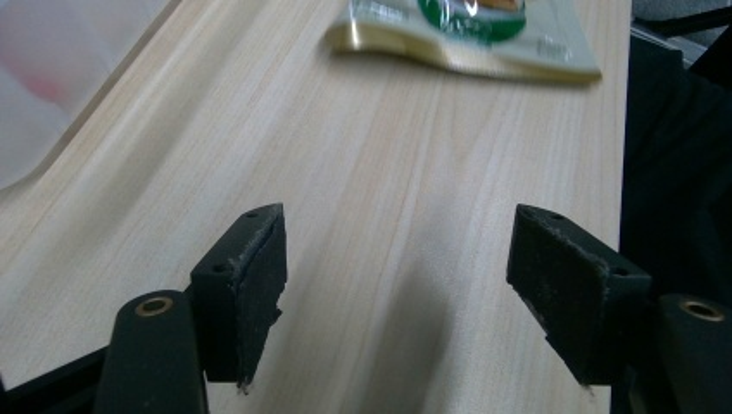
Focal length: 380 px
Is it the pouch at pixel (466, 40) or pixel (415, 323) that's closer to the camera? pixel (415, 323)
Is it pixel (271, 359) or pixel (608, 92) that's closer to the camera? pixel (271, 359)
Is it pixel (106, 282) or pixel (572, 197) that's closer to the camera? pixel (106, 282)
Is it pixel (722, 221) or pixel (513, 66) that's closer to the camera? pixel (513, 66)
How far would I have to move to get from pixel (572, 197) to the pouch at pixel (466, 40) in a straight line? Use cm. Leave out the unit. 8.1
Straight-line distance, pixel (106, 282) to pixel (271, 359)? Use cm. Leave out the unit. 5.5
